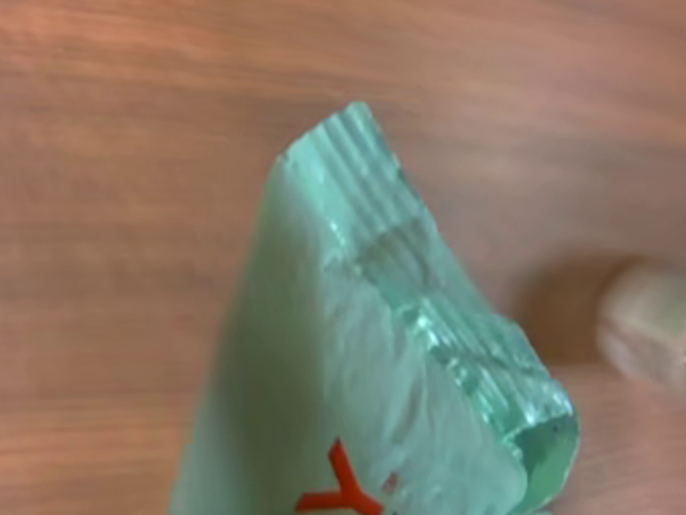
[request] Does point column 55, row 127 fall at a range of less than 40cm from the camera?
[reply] yes
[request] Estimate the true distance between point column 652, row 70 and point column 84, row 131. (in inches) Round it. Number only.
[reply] 10
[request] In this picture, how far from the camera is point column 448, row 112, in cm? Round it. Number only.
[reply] 28
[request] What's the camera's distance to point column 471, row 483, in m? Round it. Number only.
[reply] 0.08
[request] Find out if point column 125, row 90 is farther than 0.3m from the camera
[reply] no
